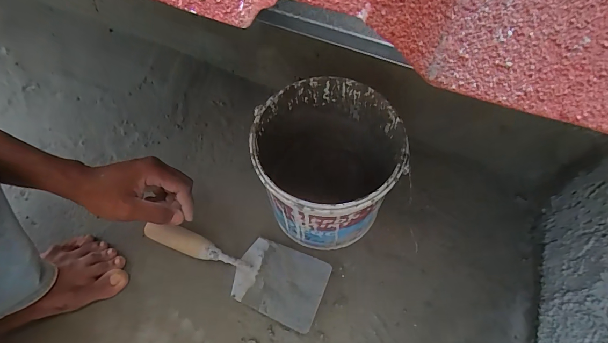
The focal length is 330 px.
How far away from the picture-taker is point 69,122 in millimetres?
614

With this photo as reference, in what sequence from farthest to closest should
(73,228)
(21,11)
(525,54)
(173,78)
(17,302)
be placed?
1. (21,11)
2. (173,78)
3. (73,228)
4. (17,302)
5. (525,54)

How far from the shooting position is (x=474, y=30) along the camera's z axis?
0.384 ft

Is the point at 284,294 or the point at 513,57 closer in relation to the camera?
the point at 513,57

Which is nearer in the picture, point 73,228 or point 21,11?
point 73,228

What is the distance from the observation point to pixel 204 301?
0.481 metres

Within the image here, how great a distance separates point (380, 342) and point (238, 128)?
42.0 cm

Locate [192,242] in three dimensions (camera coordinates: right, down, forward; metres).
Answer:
(-0.164, 0.104, 0.478)

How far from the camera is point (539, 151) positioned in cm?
48.5

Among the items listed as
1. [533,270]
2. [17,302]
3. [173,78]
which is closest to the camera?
[17,302]

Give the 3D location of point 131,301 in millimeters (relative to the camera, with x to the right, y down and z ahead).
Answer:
(-261, 196, 491)

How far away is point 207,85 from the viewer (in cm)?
64.1

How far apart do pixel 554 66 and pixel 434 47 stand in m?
0.040

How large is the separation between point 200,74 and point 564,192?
64.9 centimetres

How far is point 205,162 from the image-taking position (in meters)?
0.576

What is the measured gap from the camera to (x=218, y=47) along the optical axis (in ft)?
1.893

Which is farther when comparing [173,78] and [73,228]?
[173,78]

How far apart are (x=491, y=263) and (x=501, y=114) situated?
8.55 inches

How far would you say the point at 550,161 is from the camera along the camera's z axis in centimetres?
48.3

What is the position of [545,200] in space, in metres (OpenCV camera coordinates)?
(0.372, 0.045, 0.502)

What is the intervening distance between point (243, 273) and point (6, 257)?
272mm

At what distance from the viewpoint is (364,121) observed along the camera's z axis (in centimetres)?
45.5

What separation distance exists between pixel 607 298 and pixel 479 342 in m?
0.162
